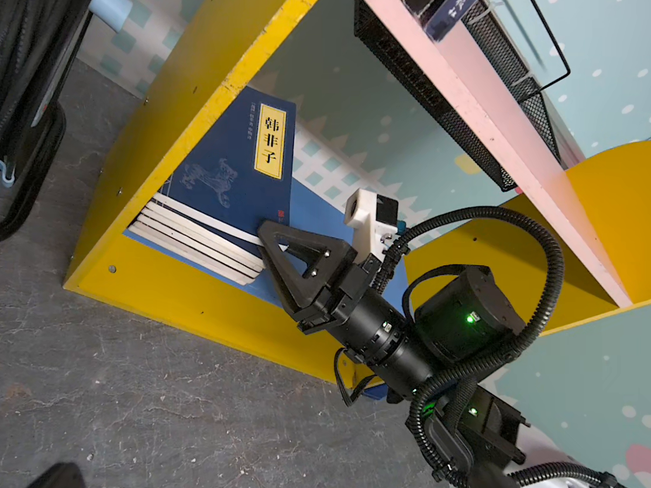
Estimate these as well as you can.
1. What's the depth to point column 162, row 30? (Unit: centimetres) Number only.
57.9
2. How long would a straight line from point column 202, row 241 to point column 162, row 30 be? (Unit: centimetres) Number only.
40.3
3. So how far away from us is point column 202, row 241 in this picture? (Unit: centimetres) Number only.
34.7
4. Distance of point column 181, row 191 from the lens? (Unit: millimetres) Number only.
326
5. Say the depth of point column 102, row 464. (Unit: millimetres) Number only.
350
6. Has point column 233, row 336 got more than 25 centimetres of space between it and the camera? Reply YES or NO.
YES
